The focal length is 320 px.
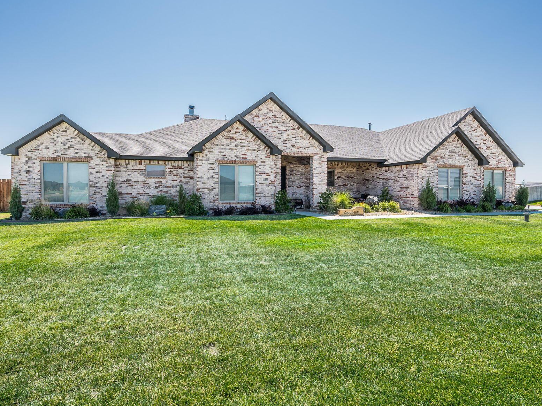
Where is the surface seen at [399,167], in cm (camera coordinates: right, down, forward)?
(795, -221, 2010)

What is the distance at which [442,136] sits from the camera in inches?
772

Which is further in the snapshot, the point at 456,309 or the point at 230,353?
the point at 456,309

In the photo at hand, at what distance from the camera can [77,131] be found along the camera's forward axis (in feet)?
49.2

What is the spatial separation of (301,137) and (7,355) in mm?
16452

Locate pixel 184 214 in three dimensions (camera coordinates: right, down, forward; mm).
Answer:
(-4332, 582, 15743)

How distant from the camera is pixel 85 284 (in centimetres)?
515

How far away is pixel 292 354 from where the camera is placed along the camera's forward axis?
3.07 m

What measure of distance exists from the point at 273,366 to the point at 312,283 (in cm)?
258

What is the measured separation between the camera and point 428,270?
6201 mm

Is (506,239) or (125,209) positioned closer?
(506,239)

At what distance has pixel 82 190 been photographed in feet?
50.5

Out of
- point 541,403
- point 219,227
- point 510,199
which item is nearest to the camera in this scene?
point 541,403

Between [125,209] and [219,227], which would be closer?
[219,227]

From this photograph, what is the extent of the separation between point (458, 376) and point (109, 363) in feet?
10.1

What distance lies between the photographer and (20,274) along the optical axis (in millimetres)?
5552

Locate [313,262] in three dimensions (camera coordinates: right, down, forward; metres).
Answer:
(0.89, 1.26, 6.72)

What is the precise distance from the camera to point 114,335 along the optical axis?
3434 mm

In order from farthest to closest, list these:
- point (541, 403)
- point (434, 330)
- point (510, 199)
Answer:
point (510, 199), point (434, 330), point (541, 403)

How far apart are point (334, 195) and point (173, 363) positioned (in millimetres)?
15223

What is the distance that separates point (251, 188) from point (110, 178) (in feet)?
23.4

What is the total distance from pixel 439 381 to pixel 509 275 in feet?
14.3

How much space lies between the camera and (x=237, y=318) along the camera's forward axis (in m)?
3.90
